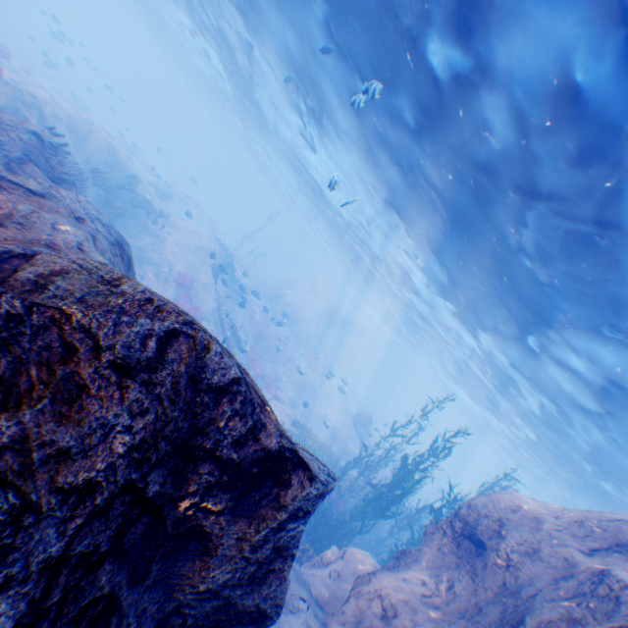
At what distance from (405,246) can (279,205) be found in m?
49.3

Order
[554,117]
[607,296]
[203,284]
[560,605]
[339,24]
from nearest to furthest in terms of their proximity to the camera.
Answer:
[560,605], [554,117], [607,296], [339,24], [203,284]

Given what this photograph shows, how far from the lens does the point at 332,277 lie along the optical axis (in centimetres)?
7444

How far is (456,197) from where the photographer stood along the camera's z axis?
1132cm

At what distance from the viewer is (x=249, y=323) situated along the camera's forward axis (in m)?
26.4

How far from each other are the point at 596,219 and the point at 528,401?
1631cm

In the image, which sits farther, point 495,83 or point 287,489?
point 495,83

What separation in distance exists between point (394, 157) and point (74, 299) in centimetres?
1340

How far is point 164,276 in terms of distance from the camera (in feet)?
59.8

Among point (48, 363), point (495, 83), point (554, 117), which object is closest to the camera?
point (48, 363)

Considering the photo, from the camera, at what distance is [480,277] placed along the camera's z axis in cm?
1393

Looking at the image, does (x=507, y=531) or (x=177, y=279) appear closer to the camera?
(x=507, y=531)

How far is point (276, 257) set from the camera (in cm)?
5744

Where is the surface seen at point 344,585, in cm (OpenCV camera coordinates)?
(76, 664, 768)

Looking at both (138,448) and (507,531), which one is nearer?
(138,448)

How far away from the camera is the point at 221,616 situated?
250 cm

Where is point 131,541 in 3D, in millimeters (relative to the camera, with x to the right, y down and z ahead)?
(-1143, 1426, 1972)

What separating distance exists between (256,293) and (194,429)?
17.5 metres

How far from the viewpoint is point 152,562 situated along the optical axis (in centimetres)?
213

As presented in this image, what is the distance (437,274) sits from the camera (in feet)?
58.9

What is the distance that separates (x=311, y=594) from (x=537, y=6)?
1191 centimetres

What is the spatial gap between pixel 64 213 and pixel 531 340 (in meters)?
16.6

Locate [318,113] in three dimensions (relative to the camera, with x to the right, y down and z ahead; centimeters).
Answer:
(23, -1044, 1634)
